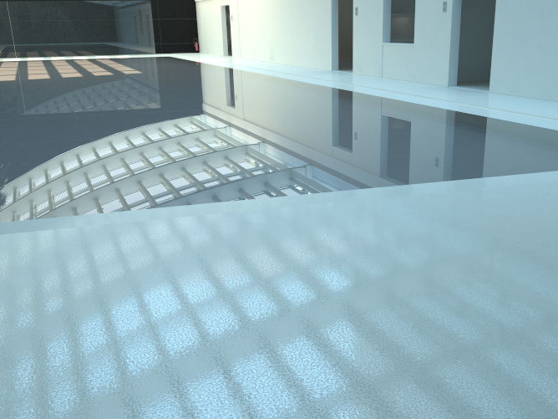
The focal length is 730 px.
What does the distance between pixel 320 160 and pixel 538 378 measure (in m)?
5.72

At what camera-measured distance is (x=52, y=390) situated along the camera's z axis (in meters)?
2.99

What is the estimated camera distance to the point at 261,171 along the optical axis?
26.0 feet

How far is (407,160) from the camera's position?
27.6 ft

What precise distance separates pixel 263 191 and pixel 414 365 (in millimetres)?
3996

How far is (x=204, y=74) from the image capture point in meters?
24.9

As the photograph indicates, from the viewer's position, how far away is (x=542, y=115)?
11755mm

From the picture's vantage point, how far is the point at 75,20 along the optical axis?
40.3m

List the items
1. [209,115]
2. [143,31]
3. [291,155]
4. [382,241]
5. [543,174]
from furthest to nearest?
[143,31] > [209,115] > [291,155] > [543,174] > [382,241]

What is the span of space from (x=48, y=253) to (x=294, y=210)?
197 centimetres

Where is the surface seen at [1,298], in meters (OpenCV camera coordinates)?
(-1.55, 0.50, 4.12)

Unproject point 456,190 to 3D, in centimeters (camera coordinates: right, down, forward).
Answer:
(158, -17, 657)

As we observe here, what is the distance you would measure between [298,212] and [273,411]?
3.28 meters

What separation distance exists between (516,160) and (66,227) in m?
4.96

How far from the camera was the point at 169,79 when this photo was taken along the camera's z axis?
74.9ft

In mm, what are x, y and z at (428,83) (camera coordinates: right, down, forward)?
(3665, -3020, 18429)

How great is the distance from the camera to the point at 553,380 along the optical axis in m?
2.91

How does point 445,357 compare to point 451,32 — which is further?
point 451,32

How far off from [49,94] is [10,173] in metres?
10.7

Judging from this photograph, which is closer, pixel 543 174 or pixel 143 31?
pixel 543 174

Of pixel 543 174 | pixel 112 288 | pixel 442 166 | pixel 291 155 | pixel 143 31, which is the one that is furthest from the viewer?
pixel 143 31

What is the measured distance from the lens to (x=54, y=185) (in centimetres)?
749

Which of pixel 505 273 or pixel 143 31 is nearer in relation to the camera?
pixel 505 273
